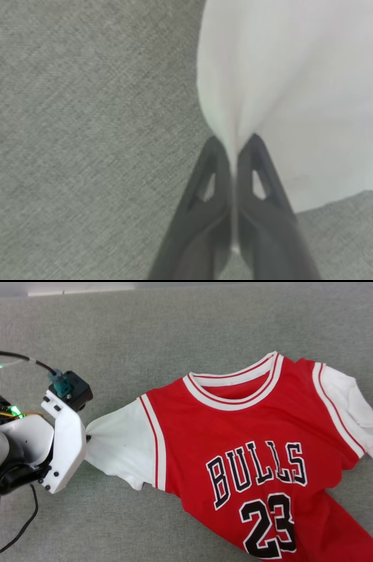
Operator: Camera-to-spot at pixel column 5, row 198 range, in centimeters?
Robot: 17.0 cm
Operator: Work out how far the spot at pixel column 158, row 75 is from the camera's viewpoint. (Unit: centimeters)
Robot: 14.9 cm
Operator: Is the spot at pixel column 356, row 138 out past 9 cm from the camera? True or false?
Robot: true
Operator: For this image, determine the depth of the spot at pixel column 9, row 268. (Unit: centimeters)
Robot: 17.6 cm
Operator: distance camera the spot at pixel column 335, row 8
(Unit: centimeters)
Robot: 12.2 cm
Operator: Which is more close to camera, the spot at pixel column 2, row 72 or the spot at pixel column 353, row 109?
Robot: the spot at pixel column 353, row 109
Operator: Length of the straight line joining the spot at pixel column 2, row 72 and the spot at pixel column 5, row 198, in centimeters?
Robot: 4.8 cm
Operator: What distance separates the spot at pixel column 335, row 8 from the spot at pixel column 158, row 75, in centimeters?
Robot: 6.6 cm
